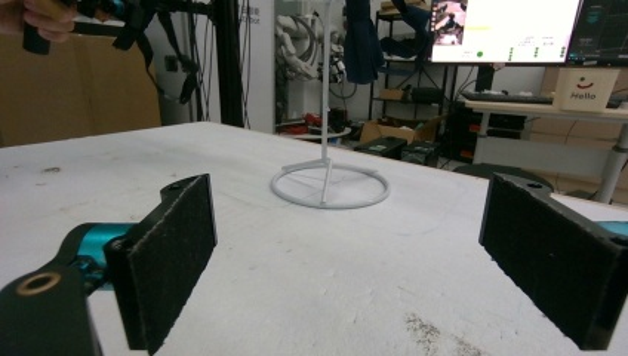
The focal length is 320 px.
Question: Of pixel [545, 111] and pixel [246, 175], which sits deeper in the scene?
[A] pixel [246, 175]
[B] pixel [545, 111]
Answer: [B]

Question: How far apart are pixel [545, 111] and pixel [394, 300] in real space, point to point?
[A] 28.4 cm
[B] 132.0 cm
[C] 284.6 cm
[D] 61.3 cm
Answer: [B]

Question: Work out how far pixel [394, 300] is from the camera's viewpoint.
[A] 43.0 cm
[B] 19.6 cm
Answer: [B]

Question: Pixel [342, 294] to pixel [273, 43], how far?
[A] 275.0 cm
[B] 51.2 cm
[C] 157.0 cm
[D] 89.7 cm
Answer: [A]

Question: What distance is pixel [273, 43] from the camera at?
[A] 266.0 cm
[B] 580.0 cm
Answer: [A]

